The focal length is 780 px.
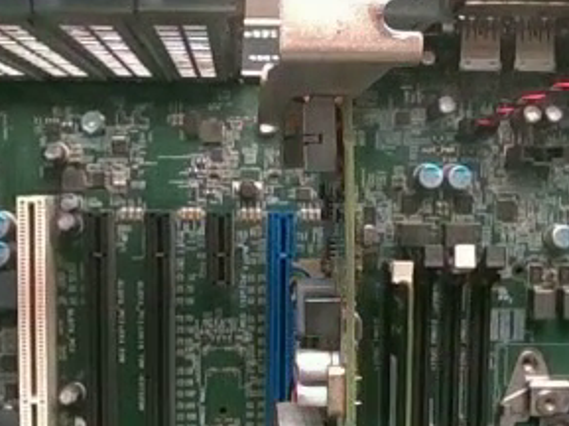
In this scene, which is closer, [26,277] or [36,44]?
[36,44]

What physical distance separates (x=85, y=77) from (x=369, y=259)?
11.3 centimetres

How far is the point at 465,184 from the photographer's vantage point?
0.852 ft

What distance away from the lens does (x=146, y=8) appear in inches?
6.09

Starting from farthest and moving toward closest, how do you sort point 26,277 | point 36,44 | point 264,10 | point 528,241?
point 528,241 > point 26,277 > point 36,44 > point 264,10

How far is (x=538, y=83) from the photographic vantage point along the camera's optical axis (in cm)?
26.4

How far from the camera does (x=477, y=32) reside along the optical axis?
9.85 inches

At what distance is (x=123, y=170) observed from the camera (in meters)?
0.263

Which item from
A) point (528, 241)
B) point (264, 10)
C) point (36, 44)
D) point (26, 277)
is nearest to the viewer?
point (264, 10)

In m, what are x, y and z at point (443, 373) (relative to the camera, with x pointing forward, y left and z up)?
(0.267, -0.055, -0.056)

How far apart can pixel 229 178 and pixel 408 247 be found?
0.065 m

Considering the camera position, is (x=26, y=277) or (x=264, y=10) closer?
(x=264, y=10)

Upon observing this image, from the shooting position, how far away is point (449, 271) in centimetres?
25.7

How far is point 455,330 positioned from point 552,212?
53mm

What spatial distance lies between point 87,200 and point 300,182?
73 millimetres

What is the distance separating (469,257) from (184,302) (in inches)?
3.80

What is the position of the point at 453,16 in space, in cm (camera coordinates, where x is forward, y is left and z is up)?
(24.2, -5.2, 6.0)

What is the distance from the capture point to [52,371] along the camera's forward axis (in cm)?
25.6

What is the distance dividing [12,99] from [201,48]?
9.4 cm

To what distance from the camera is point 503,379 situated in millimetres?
271

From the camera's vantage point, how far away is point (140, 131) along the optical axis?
0.263 m

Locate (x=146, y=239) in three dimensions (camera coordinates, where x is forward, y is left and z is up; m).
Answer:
(0.259, 0.046, -0.009)

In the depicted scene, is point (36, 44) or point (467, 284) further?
point (467, 284)
